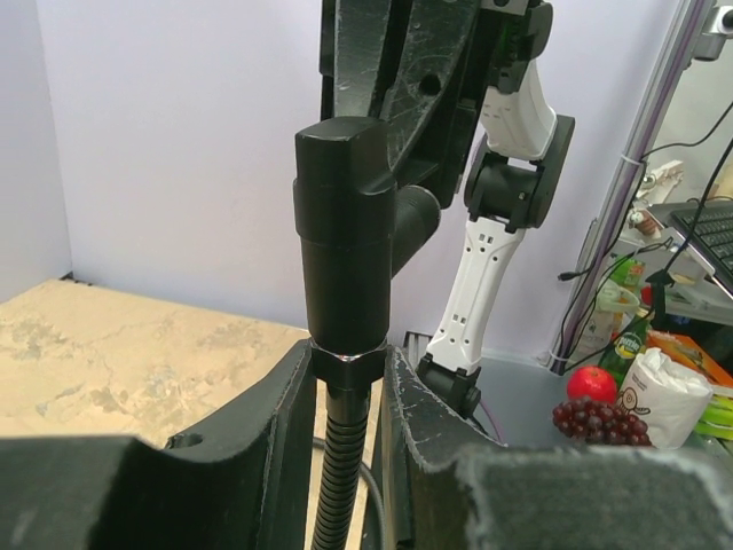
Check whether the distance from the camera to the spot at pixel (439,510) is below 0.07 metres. Yep.
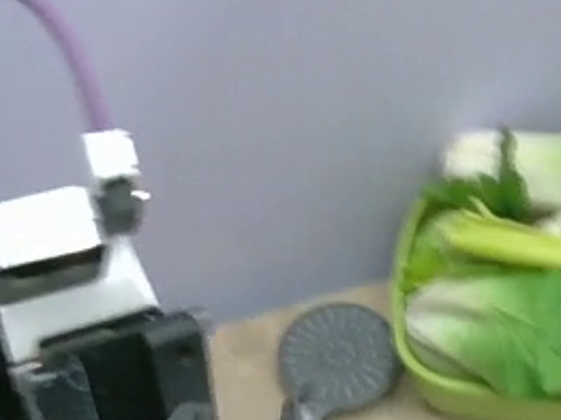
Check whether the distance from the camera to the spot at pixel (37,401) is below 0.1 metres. Nope.
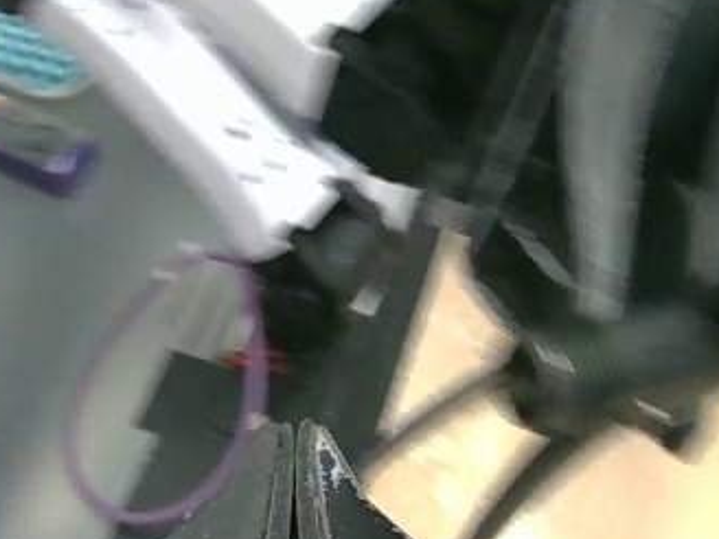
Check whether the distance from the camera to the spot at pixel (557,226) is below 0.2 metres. Nope.
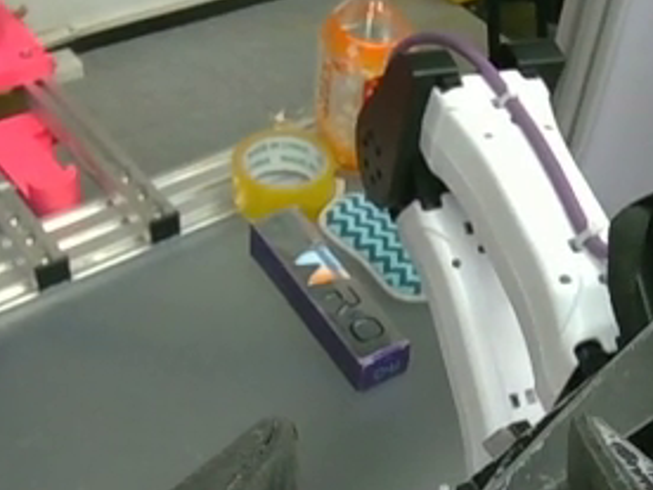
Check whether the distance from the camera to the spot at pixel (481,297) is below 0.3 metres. Nope.
